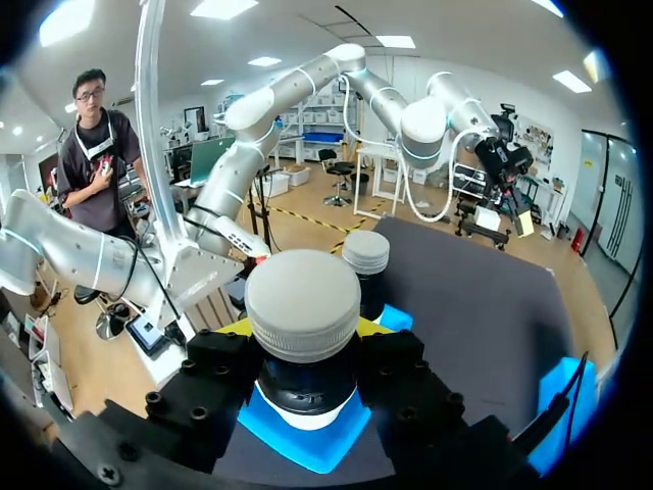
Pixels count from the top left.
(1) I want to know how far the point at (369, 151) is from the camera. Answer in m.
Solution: 2.111 m
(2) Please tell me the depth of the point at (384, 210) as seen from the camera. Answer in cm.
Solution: 251.6 cm
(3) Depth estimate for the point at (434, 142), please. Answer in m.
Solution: 0.363 m
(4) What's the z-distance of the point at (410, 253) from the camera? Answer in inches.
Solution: 19.8 in
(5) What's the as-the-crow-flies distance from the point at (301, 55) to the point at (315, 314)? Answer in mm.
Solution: 5142 mm
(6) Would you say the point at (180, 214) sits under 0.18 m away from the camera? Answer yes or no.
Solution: no
